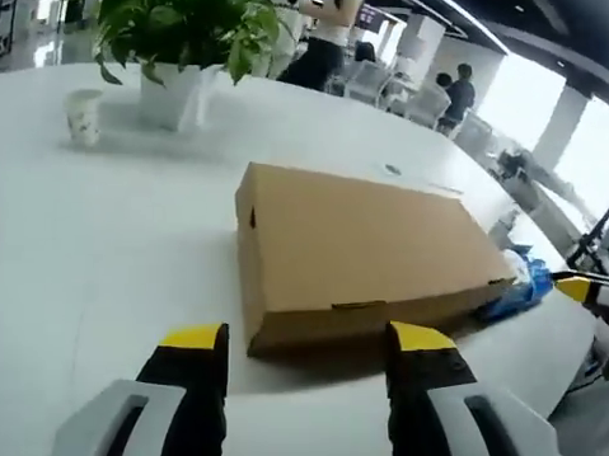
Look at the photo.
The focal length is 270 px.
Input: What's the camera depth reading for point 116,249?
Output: Around 22.8 cm.
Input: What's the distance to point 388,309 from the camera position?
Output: Around 17.9 cm.
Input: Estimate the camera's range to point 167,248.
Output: Around 25.4 cm.
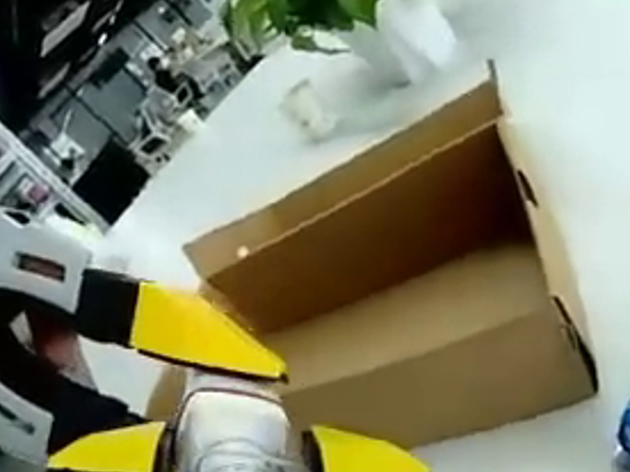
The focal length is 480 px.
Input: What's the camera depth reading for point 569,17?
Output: Around 47.8 cm.
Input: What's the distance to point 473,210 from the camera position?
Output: Around 33.6 cm.
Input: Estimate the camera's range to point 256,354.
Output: Around 13.4 cm.
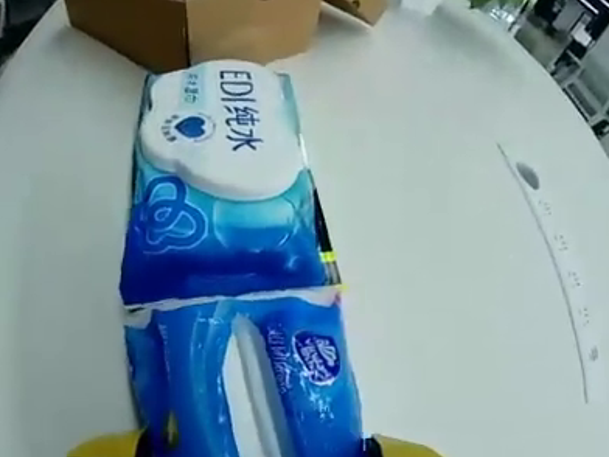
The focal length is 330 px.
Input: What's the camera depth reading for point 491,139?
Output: Around 33.4 cm.
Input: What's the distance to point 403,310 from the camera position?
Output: Around 19.5 cm.
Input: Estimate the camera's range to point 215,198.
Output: Around 12.9 cm.
